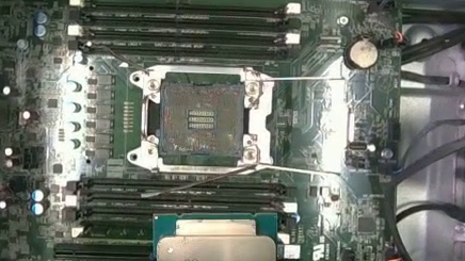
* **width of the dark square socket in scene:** 6 centimeters.
